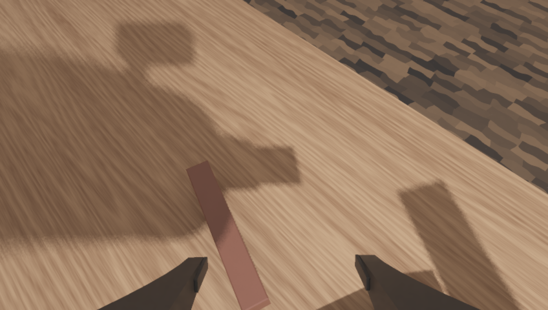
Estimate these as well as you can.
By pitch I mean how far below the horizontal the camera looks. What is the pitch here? around 59 degrees
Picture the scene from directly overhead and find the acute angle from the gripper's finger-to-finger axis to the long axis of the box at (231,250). around 64 degrees
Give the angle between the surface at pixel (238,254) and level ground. around 0 degrees
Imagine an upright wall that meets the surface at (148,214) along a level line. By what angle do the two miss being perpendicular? around 0 degrees
